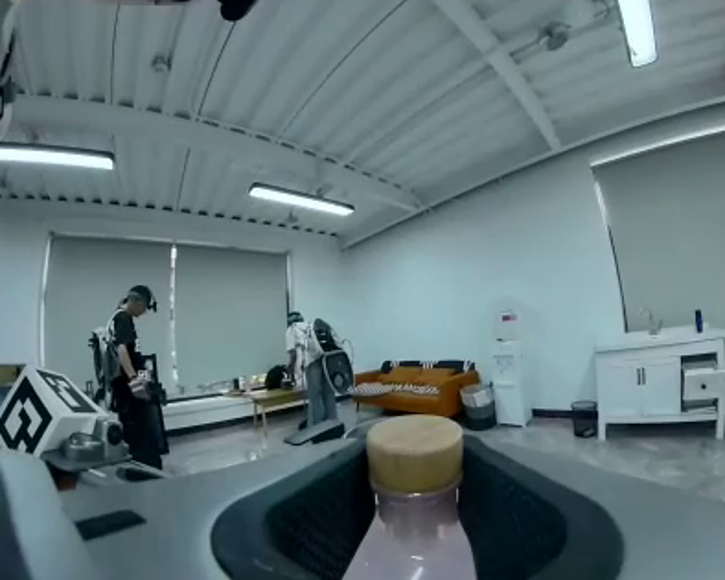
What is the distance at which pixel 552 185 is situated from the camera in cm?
242.5

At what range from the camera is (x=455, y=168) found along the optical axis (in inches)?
117.56

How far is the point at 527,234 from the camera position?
264.7 cm

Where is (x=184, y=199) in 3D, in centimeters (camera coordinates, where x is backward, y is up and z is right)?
(-330.3, 114.3, -229.1)

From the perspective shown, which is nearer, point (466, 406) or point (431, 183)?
point (466, 406)

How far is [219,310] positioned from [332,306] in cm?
181.6

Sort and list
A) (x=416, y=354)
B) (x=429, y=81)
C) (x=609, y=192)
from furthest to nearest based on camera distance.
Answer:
1. (x=416, y=354)
2. (x=609, y=192)
3. (x=429, y=81)

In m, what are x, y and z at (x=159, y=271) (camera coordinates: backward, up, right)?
(-3.558, 0.271, -2.829)

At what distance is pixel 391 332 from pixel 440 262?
4.424 feet

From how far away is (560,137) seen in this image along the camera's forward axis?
211.6cm

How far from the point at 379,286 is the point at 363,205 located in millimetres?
1286

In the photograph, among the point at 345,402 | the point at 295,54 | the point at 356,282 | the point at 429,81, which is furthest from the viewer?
the point at 356,282

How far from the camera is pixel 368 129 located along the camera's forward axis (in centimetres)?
238.5

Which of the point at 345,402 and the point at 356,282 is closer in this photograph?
the point at 345,402

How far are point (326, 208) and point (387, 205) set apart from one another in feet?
3.937

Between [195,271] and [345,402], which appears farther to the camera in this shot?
[345,402]

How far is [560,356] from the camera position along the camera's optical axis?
229.6cm

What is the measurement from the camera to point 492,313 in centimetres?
293.9

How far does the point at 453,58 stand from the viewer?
5.140 ft

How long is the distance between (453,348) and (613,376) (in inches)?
77.07

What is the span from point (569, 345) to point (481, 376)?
1.108 meters

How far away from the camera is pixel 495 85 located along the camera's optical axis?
175.6cm

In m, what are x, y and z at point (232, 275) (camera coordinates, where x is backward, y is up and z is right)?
(-4.164, 0.230, -1.976)
